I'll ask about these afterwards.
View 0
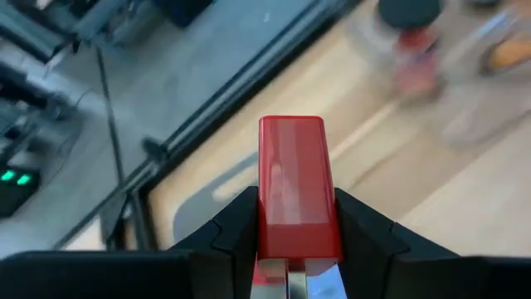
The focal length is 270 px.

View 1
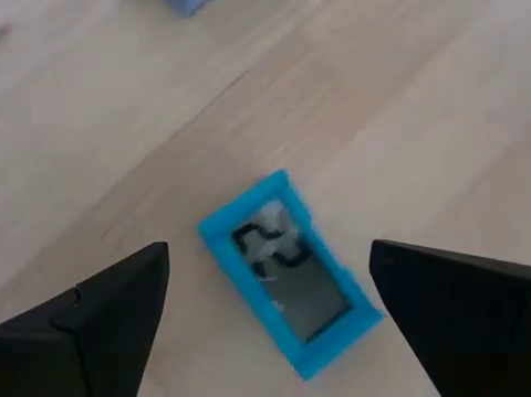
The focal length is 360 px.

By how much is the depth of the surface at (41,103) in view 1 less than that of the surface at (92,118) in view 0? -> 99 inches
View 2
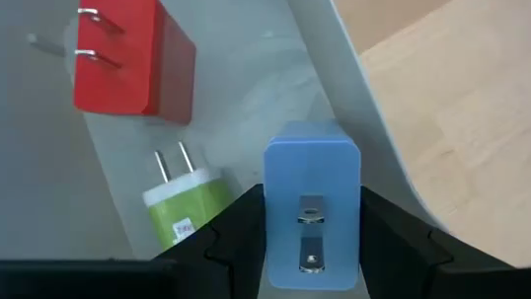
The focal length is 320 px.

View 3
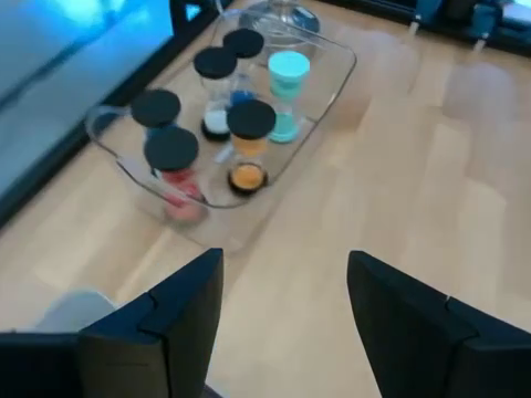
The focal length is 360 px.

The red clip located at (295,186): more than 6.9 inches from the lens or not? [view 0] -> No
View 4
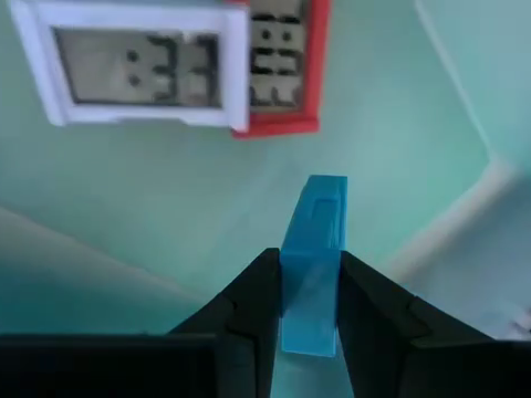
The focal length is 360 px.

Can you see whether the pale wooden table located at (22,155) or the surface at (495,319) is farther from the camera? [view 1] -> The pale wooden table located at (22,155)
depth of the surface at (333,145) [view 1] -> 6 inches
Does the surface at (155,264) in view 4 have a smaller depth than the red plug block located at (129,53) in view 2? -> No
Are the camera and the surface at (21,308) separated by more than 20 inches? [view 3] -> No
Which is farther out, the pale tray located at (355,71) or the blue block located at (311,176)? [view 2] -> The pale tray
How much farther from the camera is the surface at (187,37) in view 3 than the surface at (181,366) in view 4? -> 20 inches
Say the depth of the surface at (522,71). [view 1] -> 6 inches
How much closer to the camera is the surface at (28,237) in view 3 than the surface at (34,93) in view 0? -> 90 inches
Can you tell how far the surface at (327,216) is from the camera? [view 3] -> 16 inches
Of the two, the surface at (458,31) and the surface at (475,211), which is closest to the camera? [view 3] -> The surface at (475,211)
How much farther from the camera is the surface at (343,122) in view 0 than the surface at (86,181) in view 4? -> 6 inches
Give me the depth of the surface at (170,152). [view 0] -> 16 inches
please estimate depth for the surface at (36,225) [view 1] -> 5 inches
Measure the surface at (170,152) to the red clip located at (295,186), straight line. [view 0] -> 13 inches
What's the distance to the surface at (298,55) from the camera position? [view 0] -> 15 inches
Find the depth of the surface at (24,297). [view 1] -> 4 inches
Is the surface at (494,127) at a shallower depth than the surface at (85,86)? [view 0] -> Yes
